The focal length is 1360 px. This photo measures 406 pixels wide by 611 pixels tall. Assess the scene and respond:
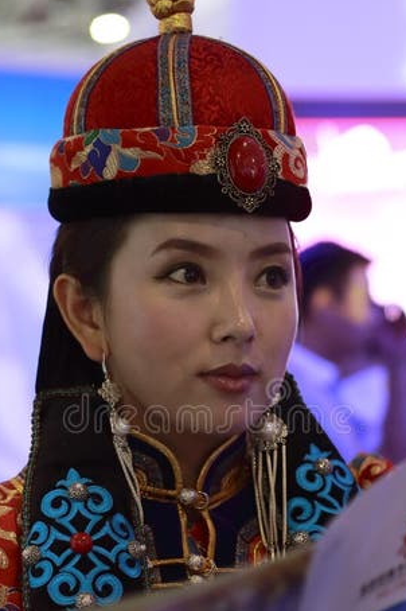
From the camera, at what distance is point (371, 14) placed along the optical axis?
352 centimetres

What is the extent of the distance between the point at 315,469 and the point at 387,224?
2.39m

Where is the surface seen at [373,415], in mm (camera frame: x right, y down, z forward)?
(428, 275, 3417)

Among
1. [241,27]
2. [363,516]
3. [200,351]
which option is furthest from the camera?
[241,27]

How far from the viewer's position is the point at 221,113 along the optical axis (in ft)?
3.84

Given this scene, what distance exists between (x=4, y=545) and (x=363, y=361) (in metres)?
2.31

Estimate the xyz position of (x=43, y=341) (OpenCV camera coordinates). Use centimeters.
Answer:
(-15, 3, 125)

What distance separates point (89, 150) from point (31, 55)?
463cm

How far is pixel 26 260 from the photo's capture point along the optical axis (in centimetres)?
523

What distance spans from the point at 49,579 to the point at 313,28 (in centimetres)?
259

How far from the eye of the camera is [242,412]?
3.78 ft

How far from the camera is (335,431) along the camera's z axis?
129 inches

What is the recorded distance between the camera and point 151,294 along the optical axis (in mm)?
1128

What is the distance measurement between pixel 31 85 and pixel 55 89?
12cm

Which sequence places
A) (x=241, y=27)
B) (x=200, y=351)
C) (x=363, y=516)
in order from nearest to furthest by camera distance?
1. (x=363, y=516)
2. (x=200, y=351)
3. (x=241, y=27)

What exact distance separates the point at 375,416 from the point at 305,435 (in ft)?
7.21

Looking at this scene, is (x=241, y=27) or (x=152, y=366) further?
(x=241, y=27)

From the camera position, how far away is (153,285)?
3.71 ft

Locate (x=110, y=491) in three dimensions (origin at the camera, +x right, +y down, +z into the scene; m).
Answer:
(-0.08, 0.16, 1.16)

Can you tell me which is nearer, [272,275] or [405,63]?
[272,275]

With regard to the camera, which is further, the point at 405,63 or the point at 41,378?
the point at 405,63

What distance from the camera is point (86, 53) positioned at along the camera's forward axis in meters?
6.05

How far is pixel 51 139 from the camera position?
565 centimetres
